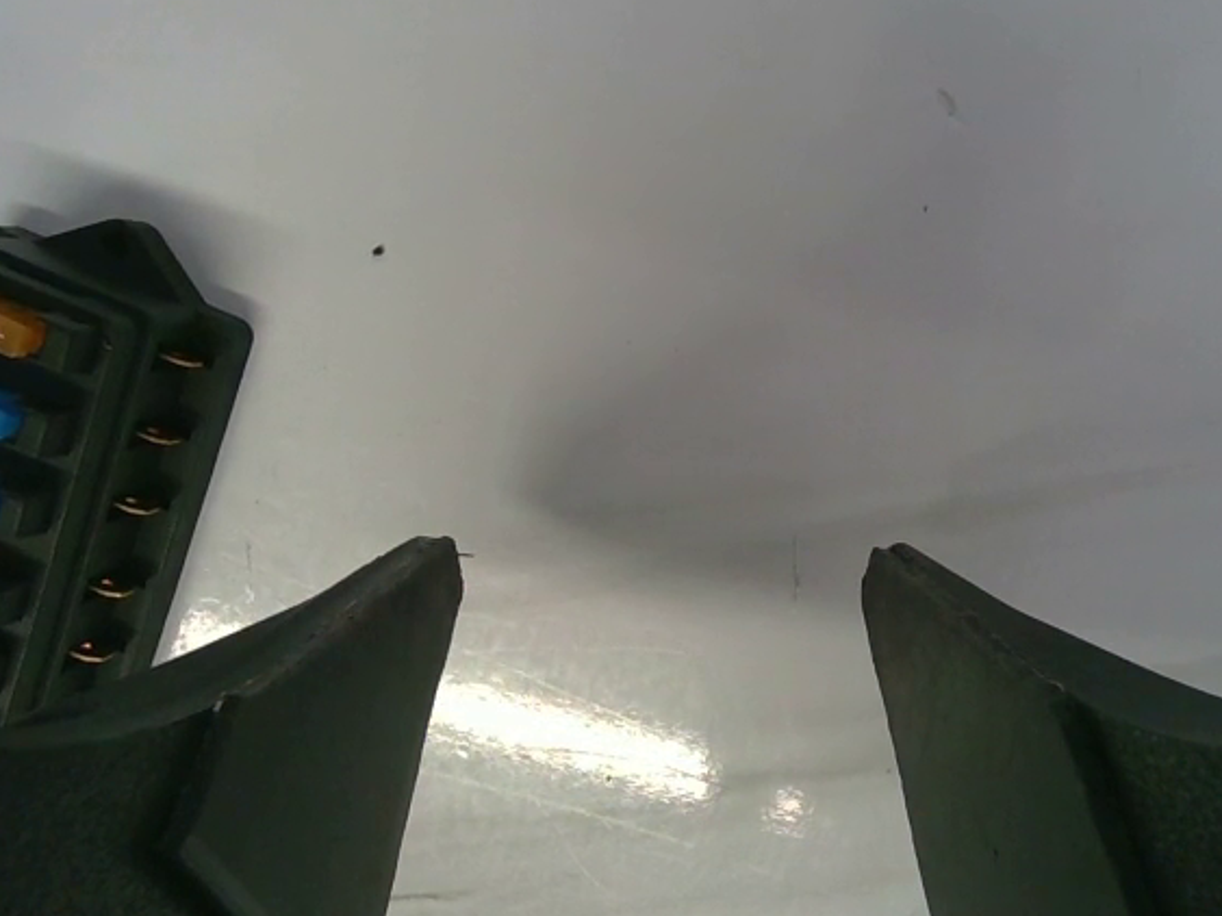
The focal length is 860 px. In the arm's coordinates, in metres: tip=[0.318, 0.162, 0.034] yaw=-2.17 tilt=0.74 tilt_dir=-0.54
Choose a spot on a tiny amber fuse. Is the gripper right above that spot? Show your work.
Tiny amber fuse: pixel (11, 331)
Spot straight below the gripper: (655, 531)
Offset right in the image: about -0.100 m
Offset up in the image: about 0.040 m
Image right, in the arm's axes = (cos(yaw), sin(yaw)) = (cos(-2.17), sin(-2.17)) = (-0.564, -0.826)
Image up, in the arm's axes = (-sin(yaw), cos(yaw)) = (0.826, -0.564)
Move = offset right * image right + offset up * image up = -0.100 * (-0.564, -0.826) + 0.040 * (0.826, -0.564) = (0.089, 0.060) m
Goal = tip + move = (0.318, 0.162) + (0.089, 0.060) = (0.407, 0.222) m
Distance to move = sqrt(0.089^2 + 0.060^2) = 0.107 m
Lined up (within 0.02 m)? 0.107 >= 0.02, so no
